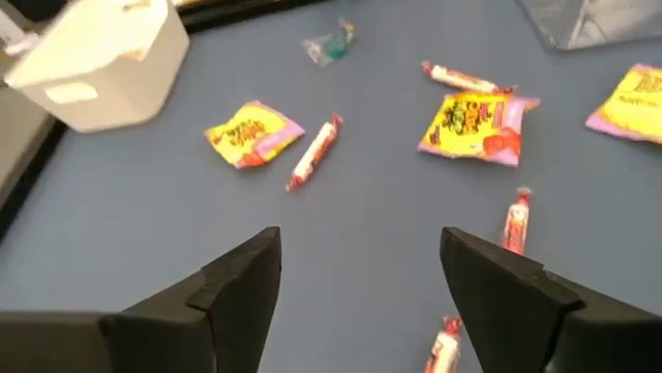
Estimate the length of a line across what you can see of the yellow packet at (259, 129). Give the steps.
Actual span: about 7.5 cm
Endpoints: (222, 157), (281, 113)
Span in the image = sqrt((281 - 222)^2 + (157 - 113)^2) = 74 px
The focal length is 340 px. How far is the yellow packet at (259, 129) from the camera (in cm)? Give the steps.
Depth = focal length * actual span / span in the image = 340 * 7.5 / 74 = 34.5 cm
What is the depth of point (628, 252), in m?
0.206
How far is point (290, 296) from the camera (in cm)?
23.8
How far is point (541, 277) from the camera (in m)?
0.070
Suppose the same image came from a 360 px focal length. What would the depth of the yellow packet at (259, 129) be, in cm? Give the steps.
Depth = focal length * actual span / span in the image = 360 * 7.5 / 74 = 36.5 cm
